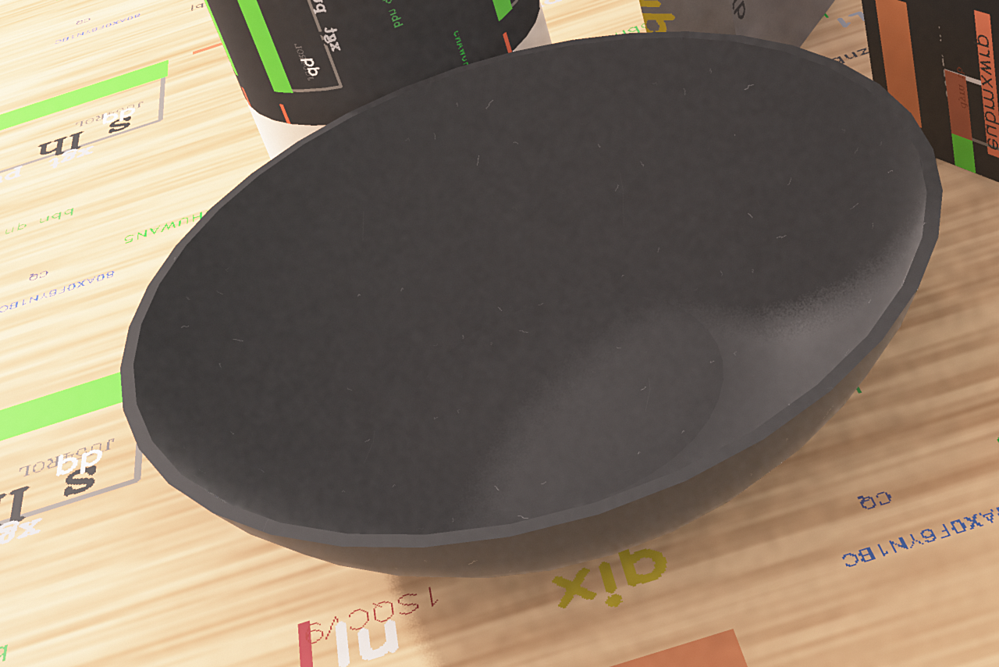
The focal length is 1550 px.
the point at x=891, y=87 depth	15.4 inches
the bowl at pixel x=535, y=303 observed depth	15.0 inches
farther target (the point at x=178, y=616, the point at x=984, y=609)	the point at x=178, y=616
